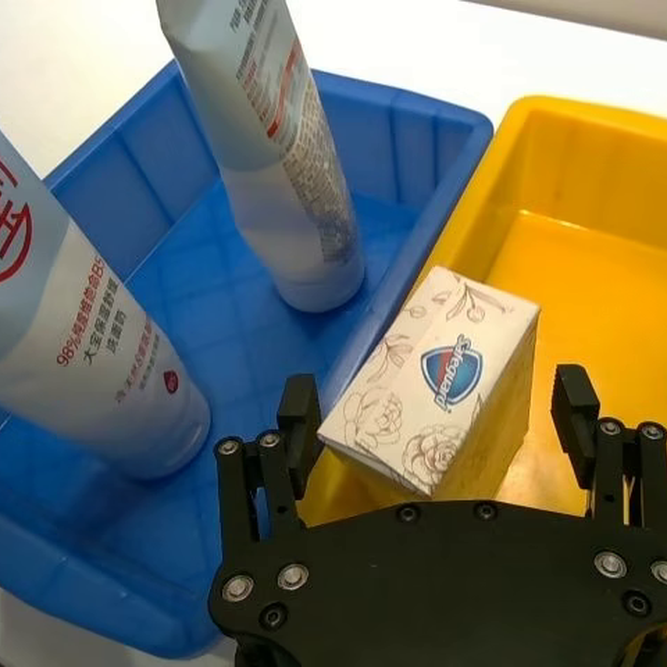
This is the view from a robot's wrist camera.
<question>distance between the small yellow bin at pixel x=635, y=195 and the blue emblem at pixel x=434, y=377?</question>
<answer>186 mm</answer>
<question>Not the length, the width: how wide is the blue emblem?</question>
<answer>14 mm</answer>
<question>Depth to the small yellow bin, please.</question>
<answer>264 mm</answer>
